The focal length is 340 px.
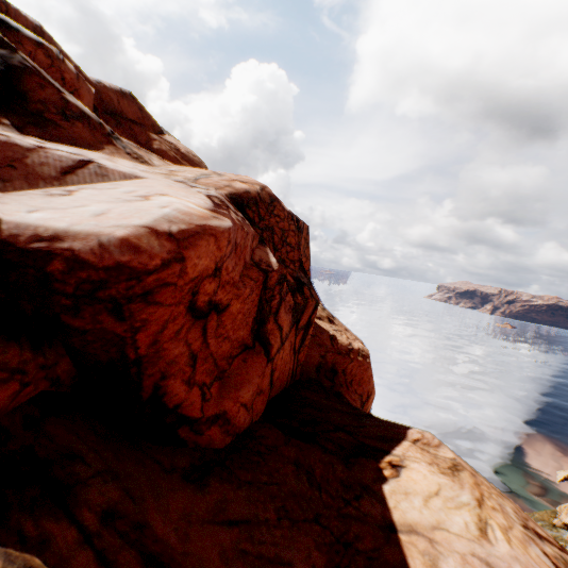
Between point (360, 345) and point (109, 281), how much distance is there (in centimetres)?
1836

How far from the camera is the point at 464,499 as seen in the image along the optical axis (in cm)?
830

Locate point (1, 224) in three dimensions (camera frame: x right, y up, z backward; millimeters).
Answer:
(-5379, 1120, -6152)

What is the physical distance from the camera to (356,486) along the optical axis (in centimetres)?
837

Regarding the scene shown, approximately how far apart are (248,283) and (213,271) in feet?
7.13

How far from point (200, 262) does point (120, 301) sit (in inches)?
70.4

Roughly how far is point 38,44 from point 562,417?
258 feet

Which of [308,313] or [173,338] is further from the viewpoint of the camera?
[308,313]

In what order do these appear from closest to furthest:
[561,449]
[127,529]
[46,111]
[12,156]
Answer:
[127,529] → [12,156] → [46,111] → [561,449]

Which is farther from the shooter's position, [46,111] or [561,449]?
[561,449]

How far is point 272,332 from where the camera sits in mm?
10915

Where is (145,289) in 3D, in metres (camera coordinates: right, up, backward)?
(-2.57, -0.11, -6.11)

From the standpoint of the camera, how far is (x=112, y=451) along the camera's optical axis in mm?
6593

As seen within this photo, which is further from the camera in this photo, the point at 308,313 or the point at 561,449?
the point at 561,449

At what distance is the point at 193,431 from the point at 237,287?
12.5 ft

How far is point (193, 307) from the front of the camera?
292 inches

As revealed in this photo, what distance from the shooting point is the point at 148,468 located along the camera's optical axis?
673 centimetres

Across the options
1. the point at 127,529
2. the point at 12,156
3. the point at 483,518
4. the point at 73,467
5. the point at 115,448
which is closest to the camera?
the point at 127,529

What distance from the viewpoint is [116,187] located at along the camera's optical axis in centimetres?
918

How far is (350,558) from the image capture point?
6.55 meters

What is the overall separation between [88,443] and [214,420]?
9.11 feet

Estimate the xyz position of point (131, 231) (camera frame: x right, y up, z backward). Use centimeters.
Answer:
(-279, 95, -604)

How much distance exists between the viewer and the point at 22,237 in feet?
19.7
